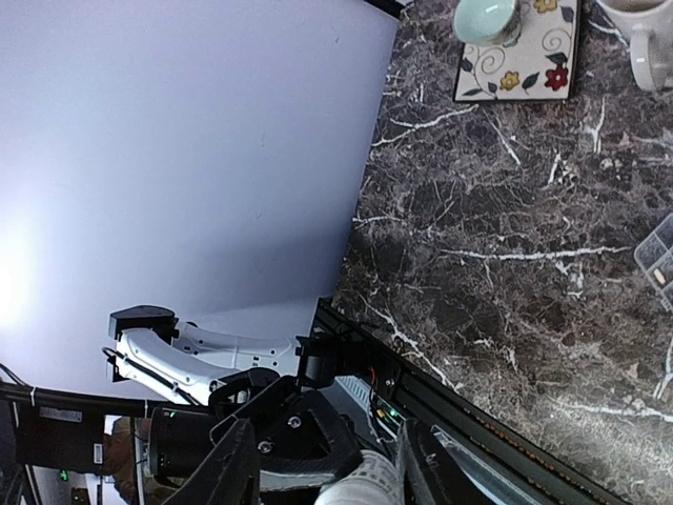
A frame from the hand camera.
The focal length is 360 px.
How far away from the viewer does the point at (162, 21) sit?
roughly 538 mm

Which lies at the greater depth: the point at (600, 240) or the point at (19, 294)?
the point at (19, 294)

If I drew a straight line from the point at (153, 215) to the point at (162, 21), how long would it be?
roughly 377 mm

